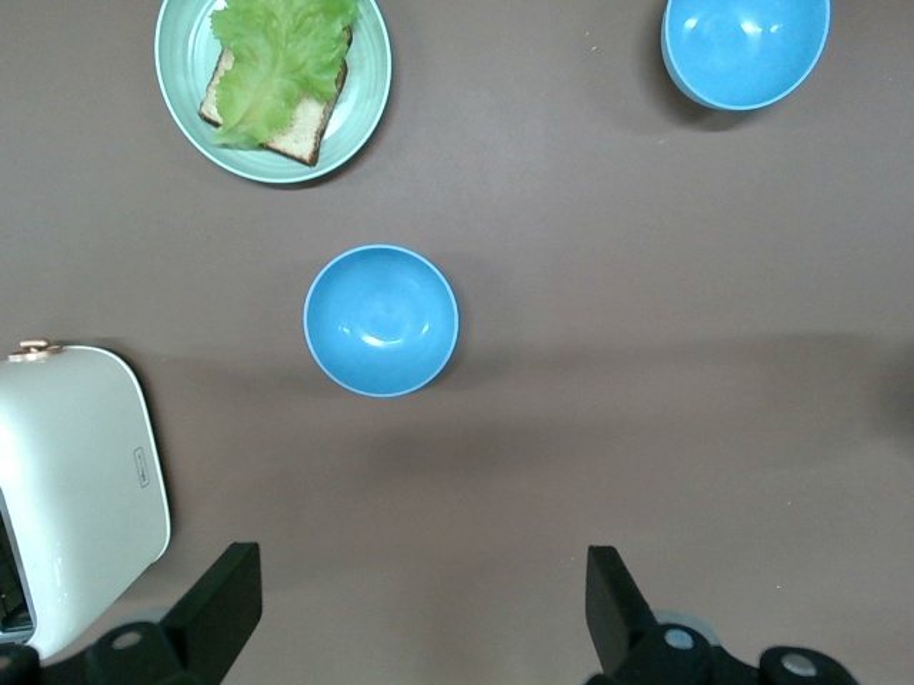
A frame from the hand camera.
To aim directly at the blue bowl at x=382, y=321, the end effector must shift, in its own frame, up.
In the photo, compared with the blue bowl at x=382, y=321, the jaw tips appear lower.
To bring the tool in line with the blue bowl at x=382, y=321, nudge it left.
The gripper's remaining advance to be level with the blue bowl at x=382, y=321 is 14.3 in.
